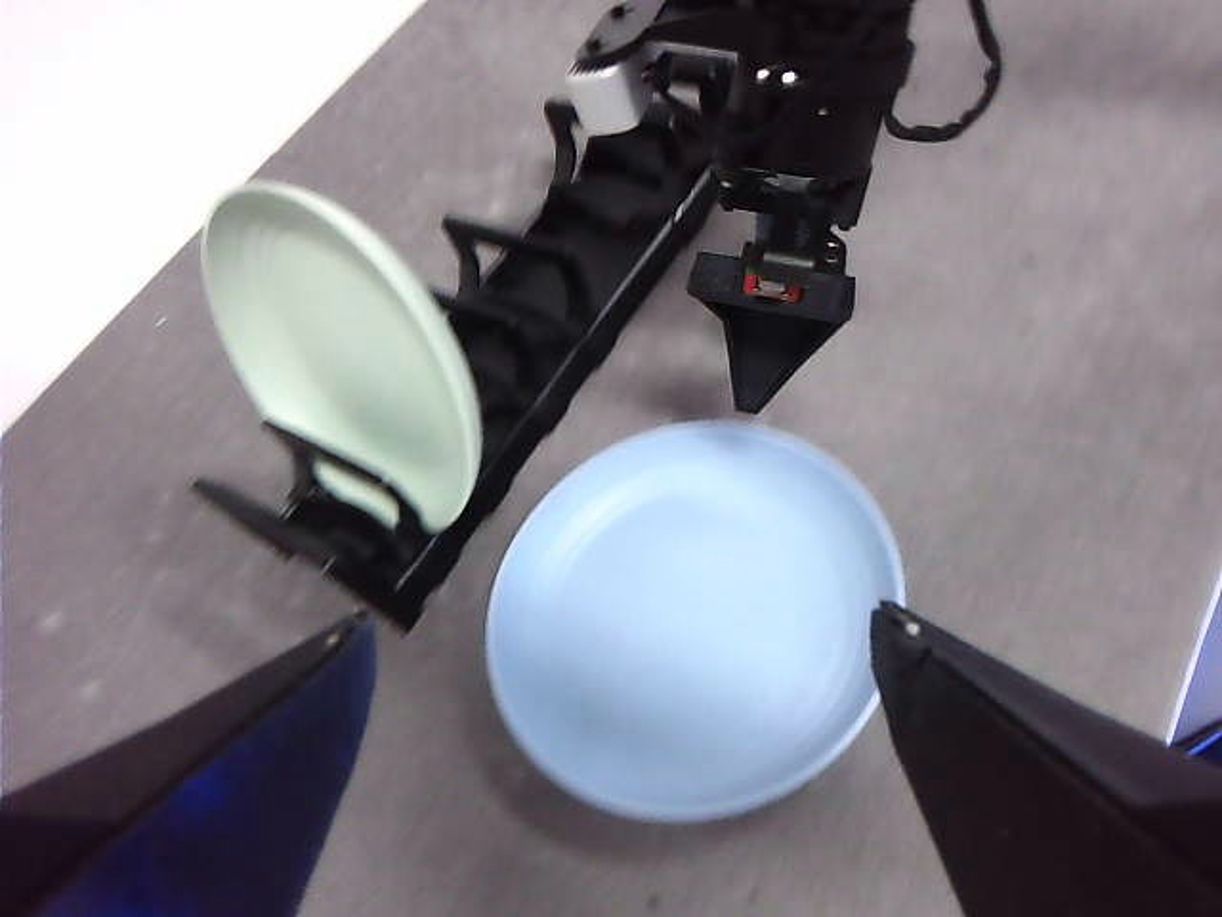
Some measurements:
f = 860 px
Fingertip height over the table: 11 inches.
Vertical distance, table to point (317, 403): 2 inches.
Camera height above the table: 16 inches.
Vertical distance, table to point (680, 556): 0 inches.
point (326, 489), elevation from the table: 1 inch.
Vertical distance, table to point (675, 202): 1 inch.
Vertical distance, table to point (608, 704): 0 inches.
